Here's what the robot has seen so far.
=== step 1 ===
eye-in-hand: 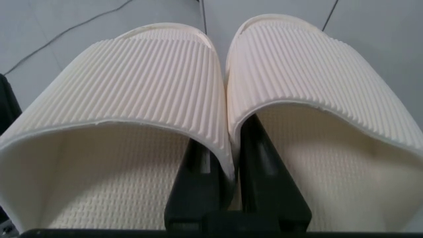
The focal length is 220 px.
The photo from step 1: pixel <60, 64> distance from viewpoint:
981 mm
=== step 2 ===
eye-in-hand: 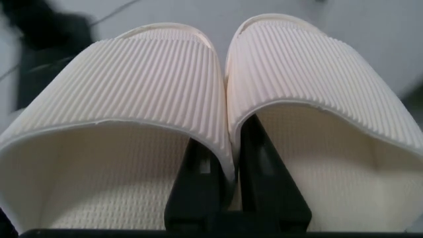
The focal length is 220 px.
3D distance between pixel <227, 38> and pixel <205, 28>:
120 mm
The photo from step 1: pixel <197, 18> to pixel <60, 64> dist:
655 mm
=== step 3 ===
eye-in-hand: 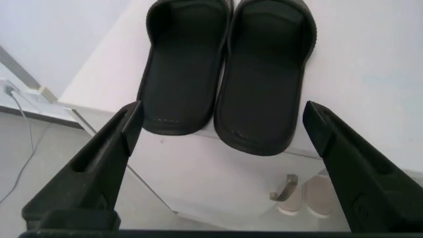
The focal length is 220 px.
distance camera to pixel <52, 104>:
673 mm
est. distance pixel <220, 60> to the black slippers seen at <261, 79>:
51 mm
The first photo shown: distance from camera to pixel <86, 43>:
1025 mm
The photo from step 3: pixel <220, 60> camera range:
238 mm
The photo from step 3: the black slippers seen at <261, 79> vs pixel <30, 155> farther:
pixel <30, 155>
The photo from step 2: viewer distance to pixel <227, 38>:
902 mm
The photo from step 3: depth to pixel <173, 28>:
259 mm
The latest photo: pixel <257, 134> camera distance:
197 mm
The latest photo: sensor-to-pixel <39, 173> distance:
1013 mm
